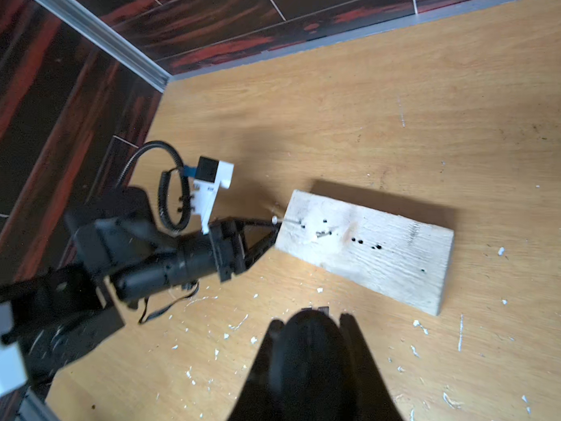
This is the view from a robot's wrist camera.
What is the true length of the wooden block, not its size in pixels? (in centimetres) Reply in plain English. I make the wooden block about 19.5 centimeters.
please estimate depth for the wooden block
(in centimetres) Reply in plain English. Looks like 29.2 centimeters.
